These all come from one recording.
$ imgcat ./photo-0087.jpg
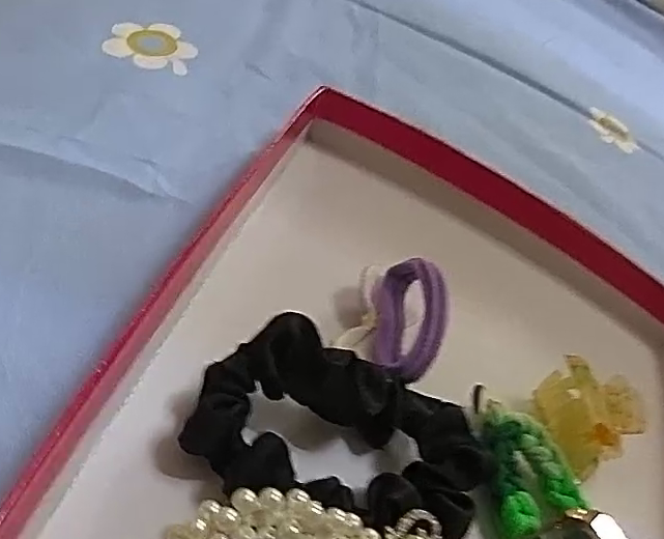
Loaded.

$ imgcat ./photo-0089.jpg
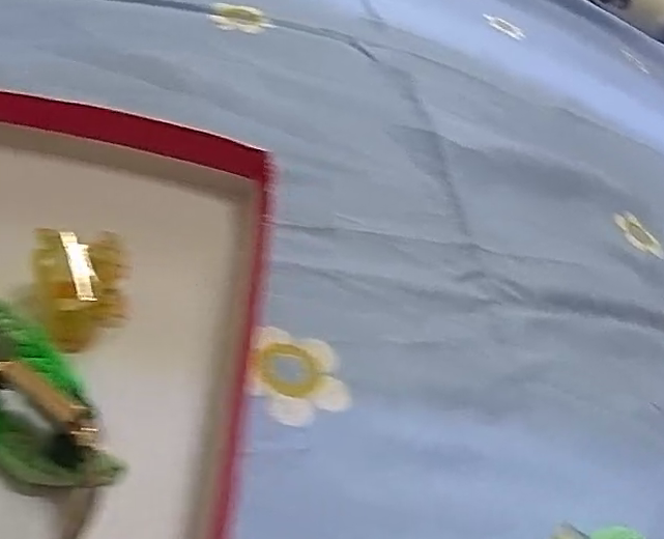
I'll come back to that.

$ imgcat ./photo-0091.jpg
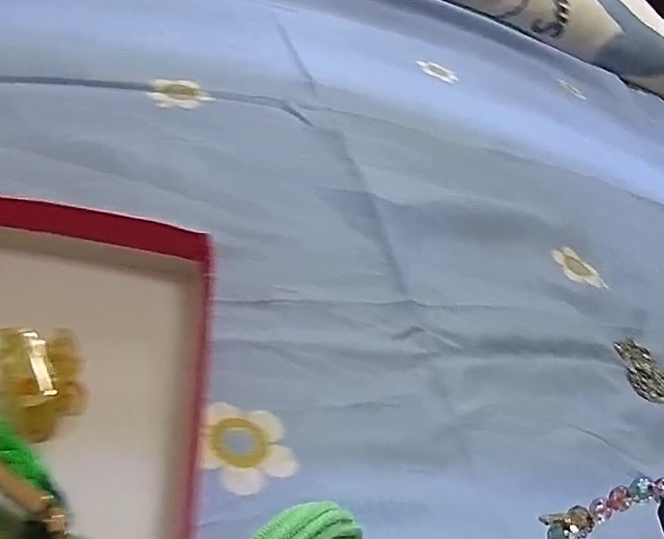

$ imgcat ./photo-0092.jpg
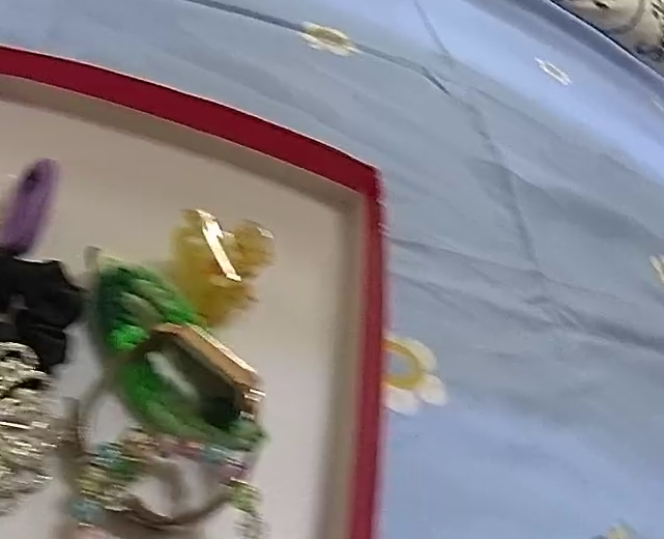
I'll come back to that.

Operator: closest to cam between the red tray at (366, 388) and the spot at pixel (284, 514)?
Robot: The spot at pixel (284, 514) is closest.
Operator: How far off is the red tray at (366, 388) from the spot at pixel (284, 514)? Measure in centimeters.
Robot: Around 5.6 cm.
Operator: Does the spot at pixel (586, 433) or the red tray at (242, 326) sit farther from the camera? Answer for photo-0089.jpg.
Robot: The spot at pixel (586, 433) is farther.
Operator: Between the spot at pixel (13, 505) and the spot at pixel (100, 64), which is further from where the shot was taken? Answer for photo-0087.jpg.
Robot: That's the spot at pixel (100, 64).
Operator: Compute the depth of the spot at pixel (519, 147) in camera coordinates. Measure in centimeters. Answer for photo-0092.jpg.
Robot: About 48.6 cm.
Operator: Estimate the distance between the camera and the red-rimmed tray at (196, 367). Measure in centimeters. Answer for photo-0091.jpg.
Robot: About 26.5 cm from the camera.
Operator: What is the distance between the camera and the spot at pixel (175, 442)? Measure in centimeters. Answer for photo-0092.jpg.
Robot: Roughly 19.0 cm from the viewpoint.
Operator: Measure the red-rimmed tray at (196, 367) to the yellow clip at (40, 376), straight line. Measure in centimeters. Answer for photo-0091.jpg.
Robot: Around 6.8 cm.
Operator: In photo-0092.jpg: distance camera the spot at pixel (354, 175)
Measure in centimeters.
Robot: 33.1 cm.
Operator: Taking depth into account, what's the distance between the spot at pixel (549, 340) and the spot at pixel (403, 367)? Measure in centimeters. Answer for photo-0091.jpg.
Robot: They're about 12.5 cm apart.
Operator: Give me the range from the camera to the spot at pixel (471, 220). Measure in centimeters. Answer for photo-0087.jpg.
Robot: 29.1 cm from the camera.
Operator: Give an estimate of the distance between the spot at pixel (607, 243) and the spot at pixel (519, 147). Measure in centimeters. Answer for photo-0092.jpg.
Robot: It comes to 9.9 cm.
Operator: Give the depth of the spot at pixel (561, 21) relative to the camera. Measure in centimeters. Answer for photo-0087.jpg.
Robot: Approximately 55.9 cm.
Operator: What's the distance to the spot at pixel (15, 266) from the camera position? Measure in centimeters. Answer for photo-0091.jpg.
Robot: 28.8 cm from the camera.
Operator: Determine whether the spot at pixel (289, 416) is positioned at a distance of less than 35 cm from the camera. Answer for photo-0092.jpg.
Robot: yes
